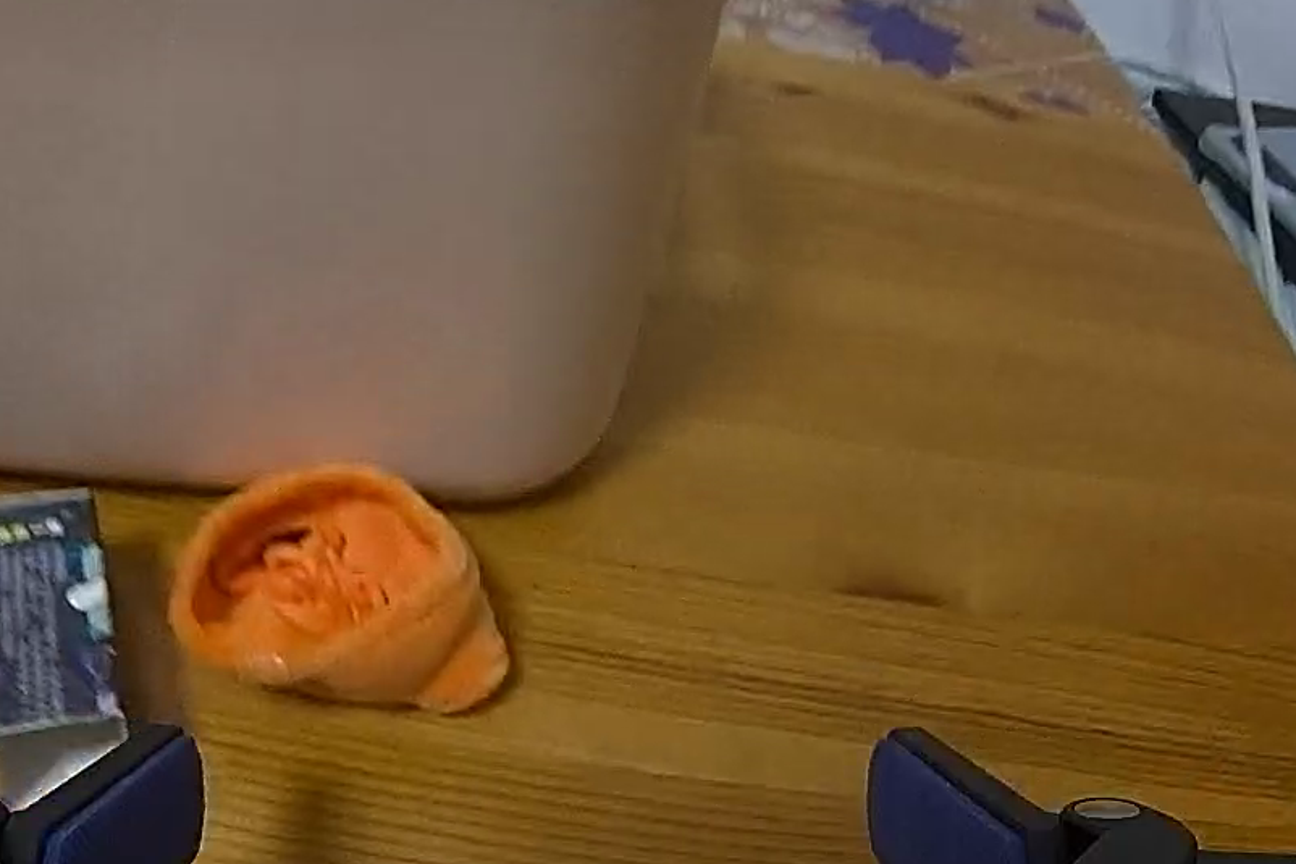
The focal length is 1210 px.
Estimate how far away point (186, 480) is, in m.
0.228
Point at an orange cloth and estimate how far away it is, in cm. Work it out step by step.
Position in the image: (320, 582)
Edges: (332, 699), (358, 466)
Apparent size = sqrt((358 - 332)**2 + (699 - 466)**2) = 234 px
Real size ~ 4.3 cm
Depth = focal length * real size / apparent size = 1210 * 4.3 / 234 = 22.2 cm
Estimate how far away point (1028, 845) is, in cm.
10.0
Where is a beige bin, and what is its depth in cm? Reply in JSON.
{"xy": [159, 107], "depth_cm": 16.4}
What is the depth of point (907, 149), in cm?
39.3
